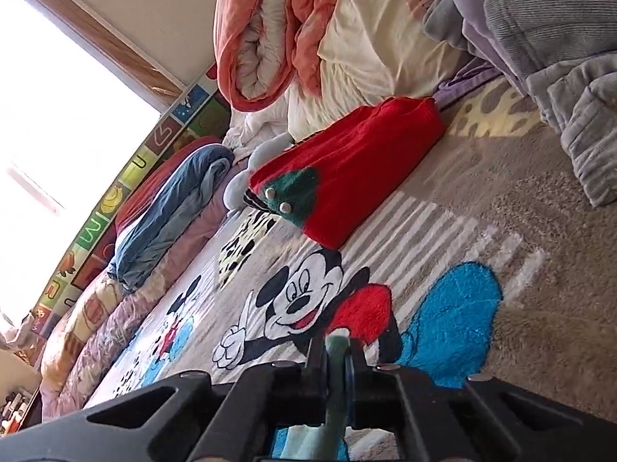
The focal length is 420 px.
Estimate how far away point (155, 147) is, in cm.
161.2
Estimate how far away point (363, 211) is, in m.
0.432
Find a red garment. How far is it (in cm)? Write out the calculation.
Location: (331, 179)
Edges: (287, 219), (404, 98)
Apparent span = √((404 - 287)² + (219 - 98)²) = 168 px
True span ≈ 19.1 cm
Depth = focal length · true span / apparent span = 420 · 19.1 / 168 = 47.8 cm
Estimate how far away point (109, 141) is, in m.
1.690
